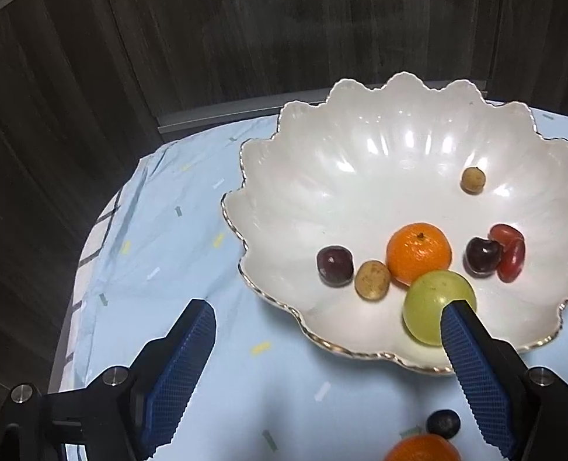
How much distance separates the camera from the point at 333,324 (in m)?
0.224

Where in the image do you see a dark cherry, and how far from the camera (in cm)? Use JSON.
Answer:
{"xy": [334, 265], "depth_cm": 25.2}

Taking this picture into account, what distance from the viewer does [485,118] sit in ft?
0.955

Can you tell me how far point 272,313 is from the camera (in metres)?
0.264

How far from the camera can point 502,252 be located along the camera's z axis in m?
0.232

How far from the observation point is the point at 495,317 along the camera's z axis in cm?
21.6

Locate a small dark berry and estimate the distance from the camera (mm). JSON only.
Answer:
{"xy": [443, 422], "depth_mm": 183}

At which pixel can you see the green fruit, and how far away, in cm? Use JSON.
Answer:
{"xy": [435, 299], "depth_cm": 19.5}

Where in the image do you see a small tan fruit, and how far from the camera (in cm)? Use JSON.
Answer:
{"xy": [372, 280], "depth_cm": 23.9}

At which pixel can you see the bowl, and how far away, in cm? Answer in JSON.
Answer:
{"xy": [352, 193], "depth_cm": 32.2}

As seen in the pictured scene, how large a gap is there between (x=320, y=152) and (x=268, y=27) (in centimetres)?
26.7

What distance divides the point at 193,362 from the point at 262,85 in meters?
0.519

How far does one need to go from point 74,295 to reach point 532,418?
1.214 feet

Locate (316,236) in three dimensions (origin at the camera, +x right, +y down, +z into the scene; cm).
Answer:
(2.7, 0.5, 29.7)

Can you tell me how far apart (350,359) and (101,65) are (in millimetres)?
571

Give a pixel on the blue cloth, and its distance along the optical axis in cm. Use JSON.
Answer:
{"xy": [169, 235], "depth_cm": 33.0}

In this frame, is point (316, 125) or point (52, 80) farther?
point (52, 80)

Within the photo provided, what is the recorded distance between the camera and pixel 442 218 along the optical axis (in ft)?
0.943

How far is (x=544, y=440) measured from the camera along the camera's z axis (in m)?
0.047

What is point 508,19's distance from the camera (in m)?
0.406

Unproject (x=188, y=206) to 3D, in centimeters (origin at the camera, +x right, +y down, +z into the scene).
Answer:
(-9.7, -2.4, 35.2)

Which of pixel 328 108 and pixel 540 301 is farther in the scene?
pixel 328 108

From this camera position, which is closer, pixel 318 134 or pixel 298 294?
pixel 298 294
